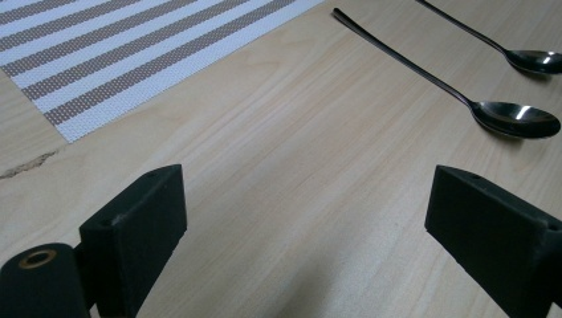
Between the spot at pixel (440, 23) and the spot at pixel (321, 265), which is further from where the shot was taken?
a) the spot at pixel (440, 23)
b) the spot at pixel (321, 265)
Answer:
a) the spot at pixel (440, 23)
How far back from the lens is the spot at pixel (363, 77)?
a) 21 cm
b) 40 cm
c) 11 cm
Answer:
a) 21 cm
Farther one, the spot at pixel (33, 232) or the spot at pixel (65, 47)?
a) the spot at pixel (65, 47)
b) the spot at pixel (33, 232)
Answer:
a) the spot at pixel (65, 47)
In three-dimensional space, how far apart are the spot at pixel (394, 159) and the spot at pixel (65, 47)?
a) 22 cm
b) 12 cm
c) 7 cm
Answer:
a) 22 cm
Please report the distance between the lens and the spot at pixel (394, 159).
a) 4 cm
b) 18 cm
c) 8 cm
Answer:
b) 18 cm
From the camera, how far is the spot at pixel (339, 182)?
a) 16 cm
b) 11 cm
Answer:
a) 16 cm
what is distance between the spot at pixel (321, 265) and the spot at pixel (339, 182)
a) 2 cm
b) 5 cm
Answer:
b) 5 cm
